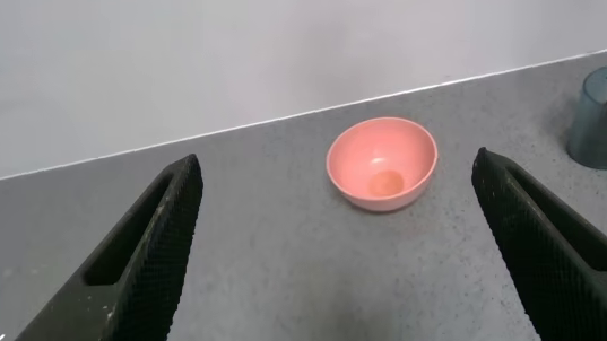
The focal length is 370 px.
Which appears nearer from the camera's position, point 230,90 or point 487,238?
point 487,238

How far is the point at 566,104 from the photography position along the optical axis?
554 millimetres

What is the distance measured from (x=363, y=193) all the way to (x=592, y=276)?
0.473 metres

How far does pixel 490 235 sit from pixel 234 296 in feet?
1.136

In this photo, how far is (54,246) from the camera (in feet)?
2.184

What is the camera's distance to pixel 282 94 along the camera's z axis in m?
0.688

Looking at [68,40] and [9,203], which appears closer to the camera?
[68,40]

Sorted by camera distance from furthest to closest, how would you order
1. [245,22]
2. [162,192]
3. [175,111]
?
[175,111]
[245,22]
[162,192]

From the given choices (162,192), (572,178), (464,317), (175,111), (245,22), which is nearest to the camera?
(162,192)

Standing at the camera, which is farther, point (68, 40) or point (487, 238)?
point (68, 40)

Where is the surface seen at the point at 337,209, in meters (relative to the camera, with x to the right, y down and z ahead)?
(0.051, 0.059, 0.549)

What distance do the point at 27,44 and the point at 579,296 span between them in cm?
80.2

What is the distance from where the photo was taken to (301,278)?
490mm

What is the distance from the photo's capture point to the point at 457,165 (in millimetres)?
539

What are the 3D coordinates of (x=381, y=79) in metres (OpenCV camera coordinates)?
(0.141, -0.164, 0.660)

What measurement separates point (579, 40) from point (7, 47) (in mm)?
960

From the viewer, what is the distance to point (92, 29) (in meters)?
0.607

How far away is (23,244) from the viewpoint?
69.6 centimetres

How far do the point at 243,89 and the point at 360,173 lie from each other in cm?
28.2

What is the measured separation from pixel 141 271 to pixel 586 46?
0.759m

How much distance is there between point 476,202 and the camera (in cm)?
49.0

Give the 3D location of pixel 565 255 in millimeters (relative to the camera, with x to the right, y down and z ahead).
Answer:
(55, 18, 75)

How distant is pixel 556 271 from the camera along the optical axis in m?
0.077
